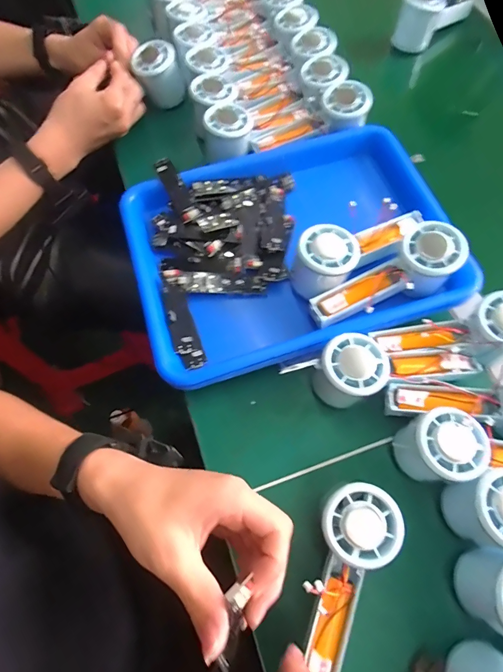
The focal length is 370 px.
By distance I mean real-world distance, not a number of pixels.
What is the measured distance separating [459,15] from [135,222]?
2.031 ft

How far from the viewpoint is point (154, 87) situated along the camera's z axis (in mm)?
517

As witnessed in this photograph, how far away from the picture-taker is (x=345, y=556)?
0.269 metres

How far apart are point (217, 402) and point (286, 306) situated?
0.413 ft

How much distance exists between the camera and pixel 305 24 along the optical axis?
51.8cm

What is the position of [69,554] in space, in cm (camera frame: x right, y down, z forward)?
(-14.6, 17.5, 29.6)

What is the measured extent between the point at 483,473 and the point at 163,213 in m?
0.414

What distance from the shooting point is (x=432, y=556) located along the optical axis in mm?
315

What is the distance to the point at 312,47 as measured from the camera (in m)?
0.502

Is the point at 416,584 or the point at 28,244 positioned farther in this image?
the point at 28,244

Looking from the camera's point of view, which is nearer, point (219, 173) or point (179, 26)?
point (219, 173)

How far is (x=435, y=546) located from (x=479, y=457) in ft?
0.306

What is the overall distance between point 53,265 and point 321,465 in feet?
1.635

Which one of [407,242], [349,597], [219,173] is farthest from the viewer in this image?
[219,173]

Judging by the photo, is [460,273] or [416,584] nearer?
[416,584]

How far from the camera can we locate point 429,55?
0.632 meters

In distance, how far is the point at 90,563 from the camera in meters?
0.299

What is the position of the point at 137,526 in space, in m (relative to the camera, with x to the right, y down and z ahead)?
(-0.071, 0.119, 0.232)

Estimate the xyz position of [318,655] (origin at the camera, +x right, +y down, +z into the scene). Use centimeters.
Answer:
(4.9, 23.3, 26.5)

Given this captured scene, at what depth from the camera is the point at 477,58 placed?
0.715 metres

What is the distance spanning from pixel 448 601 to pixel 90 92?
0.656 meters

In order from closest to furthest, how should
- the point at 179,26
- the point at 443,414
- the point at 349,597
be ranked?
the point at 349,597, the point at 443,414, the point at 179,26

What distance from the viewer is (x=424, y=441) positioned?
0.295 metres
